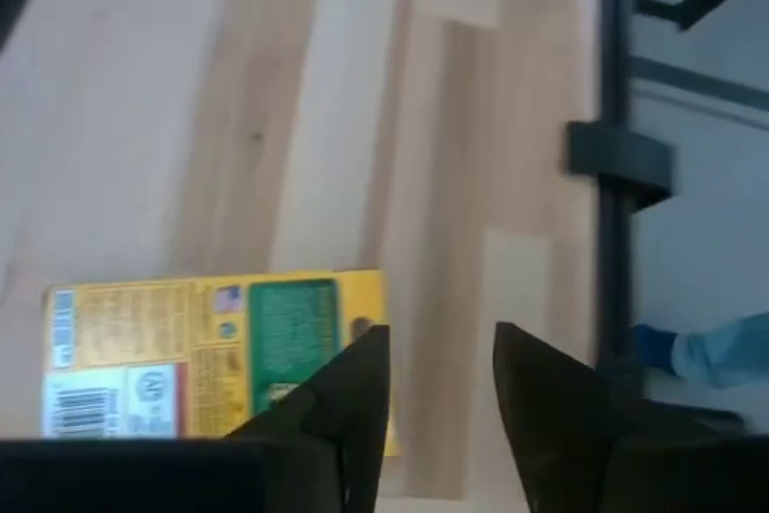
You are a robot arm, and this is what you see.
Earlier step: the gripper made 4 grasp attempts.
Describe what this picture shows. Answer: A yellow and green package lies on a wooden surface beneath the dark jaws of a gripper, with a black bar and a bit of light blue material off to the right.
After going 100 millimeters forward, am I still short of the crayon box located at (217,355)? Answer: No
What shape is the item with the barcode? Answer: Rectangular
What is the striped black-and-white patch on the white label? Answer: It is a barcode.
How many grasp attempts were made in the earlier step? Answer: The gripper made 4 grasp attempts.
